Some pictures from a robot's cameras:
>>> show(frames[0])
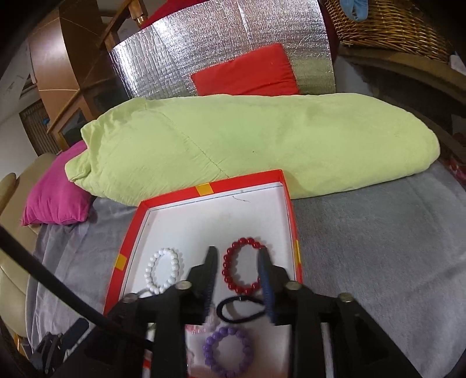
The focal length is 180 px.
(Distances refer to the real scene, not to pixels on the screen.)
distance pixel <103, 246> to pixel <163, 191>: 8.5 inches
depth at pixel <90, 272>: 10.7 inches
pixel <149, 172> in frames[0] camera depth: 10.8 inches
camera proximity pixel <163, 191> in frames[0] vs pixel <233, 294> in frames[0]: Pixel <233, 294> in frames[0]
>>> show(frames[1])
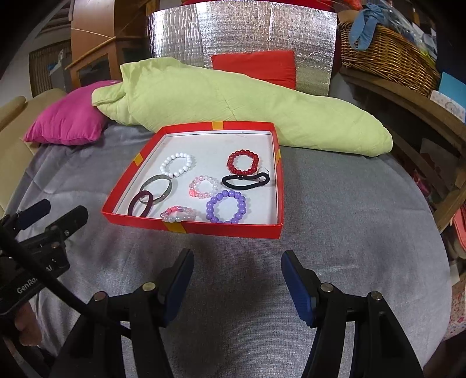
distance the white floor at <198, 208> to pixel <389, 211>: 13.5 inches
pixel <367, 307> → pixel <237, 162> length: 11.1 inches
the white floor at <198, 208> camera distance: 9.6 inches
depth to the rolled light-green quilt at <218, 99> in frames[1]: 13.6 inches
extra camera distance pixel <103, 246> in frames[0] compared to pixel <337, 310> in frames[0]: 10.2 inches
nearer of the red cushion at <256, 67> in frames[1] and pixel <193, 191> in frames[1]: Pixel <193, 191> in frames[1]
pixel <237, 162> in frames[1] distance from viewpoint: 12.0 inches
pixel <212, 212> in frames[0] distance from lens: 10.5 inches
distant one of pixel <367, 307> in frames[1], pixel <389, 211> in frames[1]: Pixel <389, 211> in frames[1]
